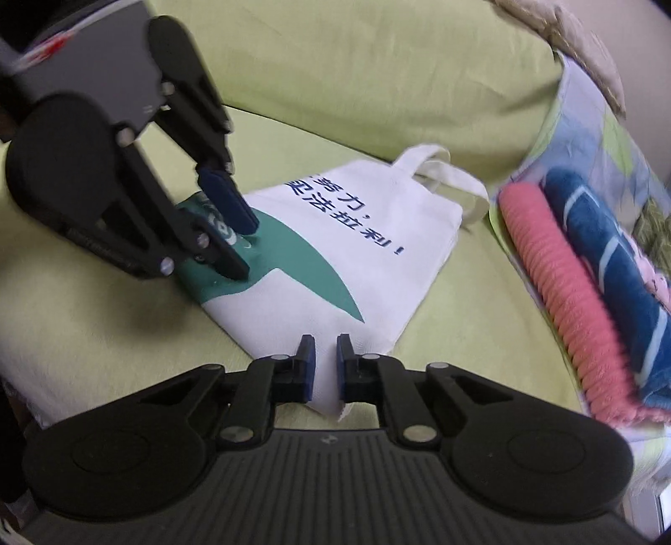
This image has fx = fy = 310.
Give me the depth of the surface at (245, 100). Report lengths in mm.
494
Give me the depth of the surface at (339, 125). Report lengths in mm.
525
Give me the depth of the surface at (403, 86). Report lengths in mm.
484
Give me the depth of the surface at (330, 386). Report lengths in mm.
125
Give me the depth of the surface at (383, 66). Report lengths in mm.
463
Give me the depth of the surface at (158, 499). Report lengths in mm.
35
